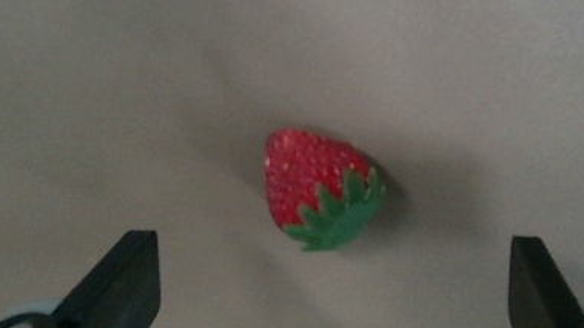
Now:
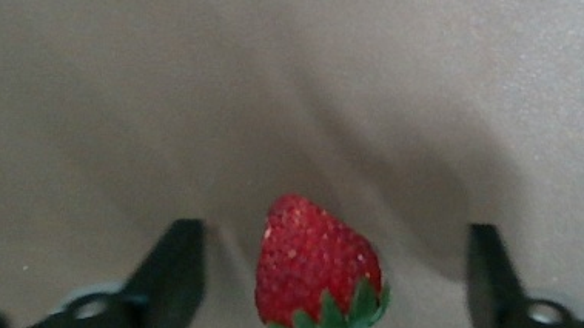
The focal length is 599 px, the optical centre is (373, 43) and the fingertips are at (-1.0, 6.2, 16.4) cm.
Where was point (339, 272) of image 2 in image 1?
[326, 167]
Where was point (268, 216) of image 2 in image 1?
[266, 149]
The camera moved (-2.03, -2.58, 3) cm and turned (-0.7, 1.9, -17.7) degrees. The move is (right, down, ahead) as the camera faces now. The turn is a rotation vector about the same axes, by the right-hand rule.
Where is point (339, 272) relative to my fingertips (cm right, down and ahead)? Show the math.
Match in image 1: (326, 167)
Lens distortion: small
With the camera's turn undone = (326, 167) rotated by (0.7, -1.9, 17.7) degrees = (272, 137)
Parallax in y = 137 - 272 = -135 px
Pixels from centre = 137 - 43 = 94 px
Depth = (focal length × move down - pixels from centre × move ahead) / parallax = (599 × (-2.58) - 94 × 3) / (-135) = (-1545.42 - 282) / (-135) = -1827.42 / (-135) = 13.5 cm
Right of the camera = (x - centre x) × depth / focal length = (339 - 373) × 13.5 / 599 = -0.8 cm
Down from the camera = (y - centre y) × depth / focal length = (272 - 43) × 13.5 / 599 = 5.2 cm
From the fingertips = (right, down, depth) - fingertips = (-0.8, 5.2, 13.5) - (-1.0, 6.2, 16.4) = (0.2, -1.0, -2.9) cm
Is that point where the fingertips would close? maybe
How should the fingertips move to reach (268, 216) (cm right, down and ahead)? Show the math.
Match in image 1: (266, 149)
Lens distortion: small
With the camera's turn undone = (266, 149) rotated by (0.7, -1.9, 17.7) degrees = (220, 102)
Parallax in y = 102 - 216 = -114 px
Pixels from centre = 102 - 43 = 59 px
Depth = (focal length × move down - pixels from centre × move ahead) / parallax = (599 × (-2.58) - 59 × 3) / (-114) = (-1545.42 - 177) / (-114) = -1722.42 / (-114) = 15.1 cm
Right of the camera = (x - centre x) × depth / focal length = (268 - 373) × 15.1 / 599 = -2.6 cm
Down from the camera = (y - centre y) × depth / focal length = (216 - 43) × 15.1 / 599 = 4.4 cm
From the fingertips = (right, down, depth) - fingertips = (-2.6, 4.4, 15.1) - (-1.0, 6.2, 16.4) = (-1.6, -1.8, -1.3) cm
Is that point where the fingertips would close? no
